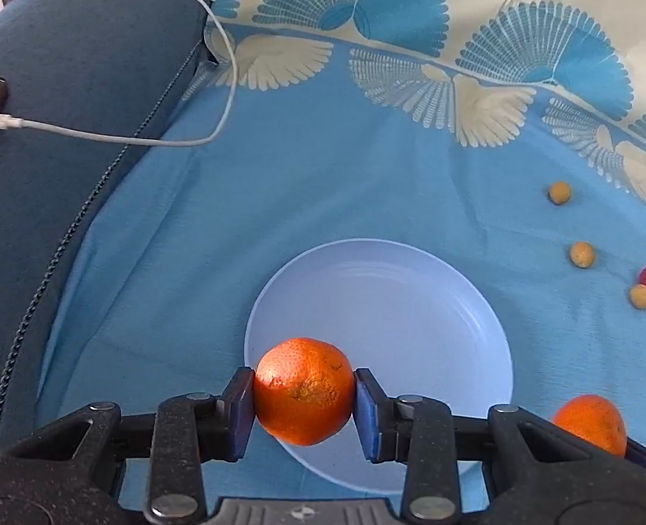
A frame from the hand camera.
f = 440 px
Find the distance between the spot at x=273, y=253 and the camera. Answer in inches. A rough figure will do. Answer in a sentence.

Measured from the camera, the spot at x=273, y=253 is 14in away.

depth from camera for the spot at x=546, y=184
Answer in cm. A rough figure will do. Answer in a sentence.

The spot at x=546, y=184 has a depth from the camera of 47cm.

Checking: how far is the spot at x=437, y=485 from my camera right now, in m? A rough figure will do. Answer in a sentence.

Seen from the camera, the spot at x=437, y=485 lies at a depth of 0.07m.

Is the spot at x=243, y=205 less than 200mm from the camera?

No

